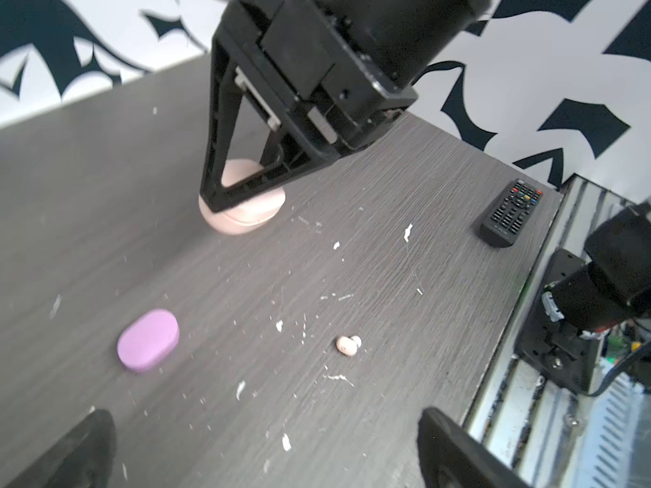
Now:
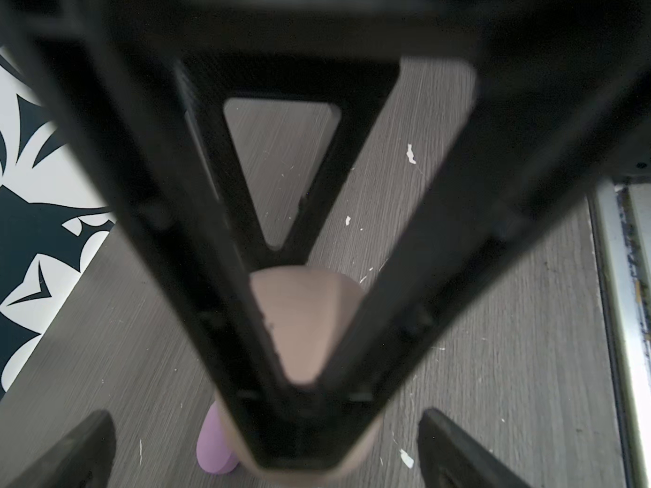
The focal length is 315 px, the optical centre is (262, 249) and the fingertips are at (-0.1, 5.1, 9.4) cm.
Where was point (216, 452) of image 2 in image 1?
[137, 351]
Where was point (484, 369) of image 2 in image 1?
[371, 415]
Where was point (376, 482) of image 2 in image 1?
[255, 446]
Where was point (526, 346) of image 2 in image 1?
[405, 417]
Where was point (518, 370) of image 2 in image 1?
[392, 429]
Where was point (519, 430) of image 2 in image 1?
[371, 467]
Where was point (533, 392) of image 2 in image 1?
[392, 449]
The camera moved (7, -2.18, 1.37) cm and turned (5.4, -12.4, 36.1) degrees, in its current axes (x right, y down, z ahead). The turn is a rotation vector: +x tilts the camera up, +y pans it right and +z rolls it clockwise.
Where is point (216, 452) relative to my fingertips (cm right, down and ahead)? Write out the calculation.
In image 1: (137, 351)
Lens distortion: small
Without the rotation = (137, 351) rotated by (-5.4, 12.4, -36.1) degrees = (295, 413)
Disparity in x = 295 − 216 = 79 px
Pixels from centre = 295 − 262 = 33 px
Depth = (focal length × move right − pixels from centre × move ahead) / disparity = (315 × 7 − 33 × 1.37) / 79 = (2205 − 45.21) / 79 = 2159.79 / 79 = 27.3 cm
Right of the camera ≈ -4.0 cm
Down from the camera ≈ 16.6 cm
Offset = (right, down, depth) − fingertips = (-4.0, 16.6, 27.3) − (-0.1, 5.1, 9.4) = (-3.9, 11.5, 17.9) cm
Is that point where the fingertips would close? no
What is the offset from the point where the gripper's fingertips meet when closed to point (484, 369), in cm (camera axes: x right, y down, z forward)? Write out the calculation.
In image 1: (371, 415)
Lens distortion: small, but non-square pixels can throw off triangulation
Depth ≈ 24.7 cm
Right of the camera ≈ 17.3 cm
Down from the camera ≈ 8.8 cm
Offset = (right, down, depth) − fingertips = (17.3, 8.8, 24.7) − (-0.1, 5.1, 9.4) = (17.4, 3.7, 15.3) cm
Is that point where the fingertips would close? no
